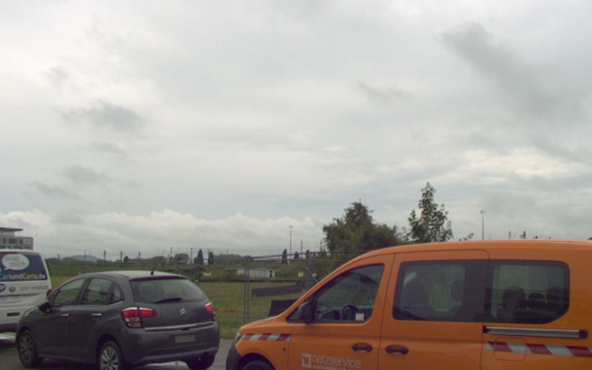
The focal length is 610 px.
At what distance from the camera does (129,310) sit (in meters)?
8.18

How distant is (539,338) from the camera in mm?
4165

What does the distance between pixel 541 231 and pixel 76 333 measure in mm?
6584

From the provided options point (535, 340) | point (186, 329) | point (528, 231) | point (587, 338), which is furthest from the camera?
point (186, 329)

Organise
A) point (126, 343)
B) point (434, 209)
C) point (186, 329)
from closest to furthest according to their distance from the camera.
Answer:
point (126, 343), point (186, 329), point (434, 209)

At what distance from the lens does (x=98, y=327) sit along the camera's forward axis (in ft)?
27.7

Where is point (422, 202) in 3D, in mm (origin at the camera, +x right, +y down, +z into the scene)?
(5065, 691, 24385)

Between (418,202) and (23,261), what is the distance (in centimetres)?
1587

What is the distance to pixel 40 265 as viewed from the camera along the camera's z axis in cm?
1284

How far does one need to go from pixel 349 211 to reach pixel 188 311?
52.5m

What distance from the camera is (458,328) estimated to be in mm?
4530

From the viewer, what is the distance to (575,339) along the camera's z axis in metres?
4.03

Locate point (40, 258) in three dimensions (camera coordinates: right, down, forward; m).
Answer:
(-5.34, 1.51, 12.96)

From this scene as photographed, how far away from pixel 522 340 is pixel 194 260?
51.2 feet

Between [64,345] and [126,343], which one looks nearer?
[126,343]

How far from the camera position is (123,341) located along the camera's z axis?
314 inches

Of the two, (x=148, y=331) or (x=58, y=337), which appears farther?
(x=58, y=337)

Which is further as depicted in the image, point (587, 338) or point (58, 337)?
point (58, 337)

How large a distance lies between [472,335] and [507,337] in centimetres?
26

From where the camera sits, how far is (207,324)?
8744 mm

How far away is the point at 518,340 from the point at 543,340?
17 centimetres

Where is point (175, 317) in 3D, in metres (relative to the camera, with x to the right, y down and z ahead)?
(-1.64, 1.77, 8.35)

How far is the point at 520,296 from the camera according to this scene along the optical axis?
4329 millimetres
